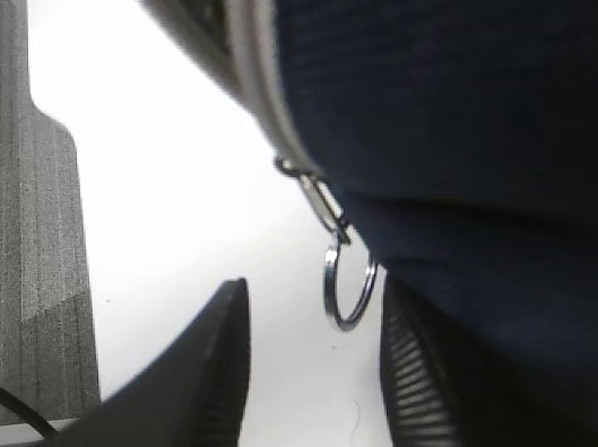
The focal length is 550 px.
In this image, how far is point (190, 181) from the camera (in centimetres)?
25.0

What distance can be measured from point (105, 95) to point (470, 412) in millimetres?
279

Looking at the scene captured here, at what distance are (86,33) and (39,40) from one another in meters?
0.037

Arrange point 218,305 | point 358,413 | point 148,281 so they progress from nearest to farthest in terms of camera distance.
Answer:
point 218,305 < point 358,413 < point 148,281

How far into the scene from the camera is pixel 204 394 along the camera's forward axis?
3.03 inches

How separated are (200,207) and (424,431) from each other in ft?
0.568

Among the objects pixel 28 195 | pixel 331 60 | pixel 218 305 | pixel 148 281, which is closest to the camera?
pixel 331 60

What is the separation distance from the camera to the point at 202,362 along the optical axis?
0.085 meters

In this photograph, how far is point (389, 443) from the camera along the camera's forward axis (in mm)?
168

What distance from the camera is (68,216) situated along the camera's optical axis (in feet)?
4.617

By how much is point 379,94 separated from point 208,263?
0.169 meters

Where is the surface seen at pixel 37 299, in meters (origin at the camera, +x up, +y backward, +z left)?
(-0.172, -1.300, 0.591)

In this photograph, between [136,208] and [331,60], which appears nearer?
[331,60]

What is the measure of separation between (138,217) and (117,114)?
7.2 cm

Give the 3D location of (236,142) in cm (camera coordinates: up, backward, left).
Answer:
(3.7, -25.2, 2.8)

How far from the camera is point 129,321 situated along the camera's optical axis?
0.223 meters

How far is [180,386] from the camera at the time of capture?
0.259 ft

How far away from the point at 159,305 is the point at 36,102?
169mm

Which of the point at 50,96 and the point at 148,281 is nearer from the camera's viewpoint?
the point at 148,281

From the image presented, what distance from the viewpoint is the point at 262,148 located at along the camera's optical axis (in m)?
0.244

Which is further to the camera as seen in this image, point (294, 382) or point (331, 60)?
point (294, 382)

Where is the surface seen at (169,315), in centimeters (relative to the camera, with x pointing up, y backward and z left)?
(-3.5, -21.8, 5.0)

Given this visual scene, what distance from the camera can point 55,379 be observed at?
1.172 metres
